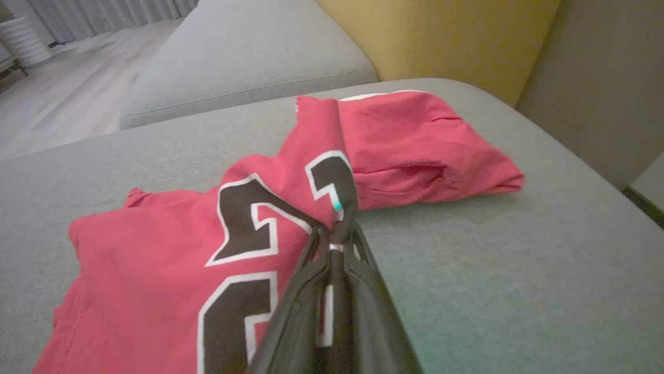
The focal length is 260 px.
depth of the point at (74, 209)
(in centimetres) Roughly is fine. Approx. 23 centimetres.
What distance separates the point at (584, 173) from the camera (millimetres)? Approx. 234 millimetres.
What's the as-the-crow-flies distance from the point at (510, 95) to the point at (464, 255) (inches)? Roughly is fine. Approx. 22 inches.
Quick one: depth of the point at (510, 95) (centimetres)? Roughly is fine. Approx. 54 centimetres.
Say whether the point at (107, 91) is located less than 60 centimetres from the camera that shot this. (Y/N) N.
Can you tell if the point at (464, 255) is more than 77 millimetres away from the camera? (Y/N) Y.
